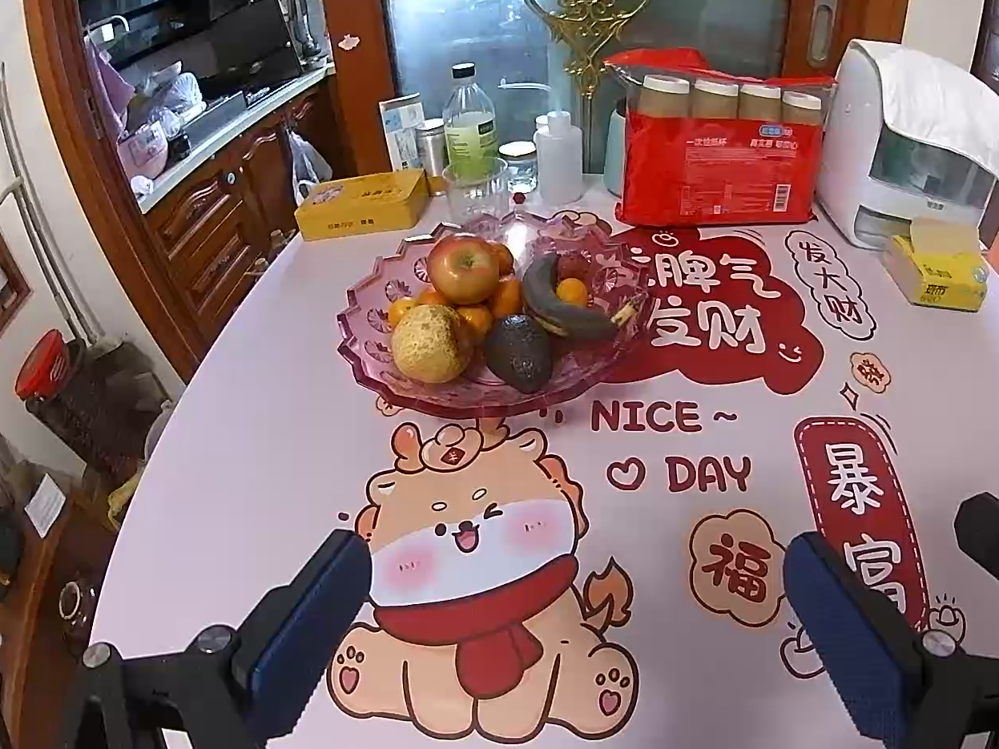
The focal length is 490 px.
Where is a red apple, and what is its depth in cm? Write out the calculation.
Pixel: (462, 268)
Edges: (428, 256), (498, 282)
Apparent size = sqrt((498 - 428)**2 + (282 - 256)**2) = 75 px
Physical size ~ 6.7 cm
Depth = focal length * physical size / apparent size = 490 * 6.7 / 75 = 43.8 cm
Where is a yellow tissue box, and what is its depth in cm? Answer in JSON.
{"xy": [939, 269], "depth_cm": 49.2}
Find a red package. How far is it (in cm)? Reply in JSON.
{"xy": [723, 173], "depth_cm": 55.6}
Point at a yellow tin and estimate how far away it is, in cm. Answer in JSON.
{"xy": [362, 204], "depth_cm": 59.5}
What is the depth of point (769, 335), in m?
0.481
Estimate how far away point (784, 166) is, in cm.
56.0
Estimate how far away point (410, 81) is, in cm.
63.4
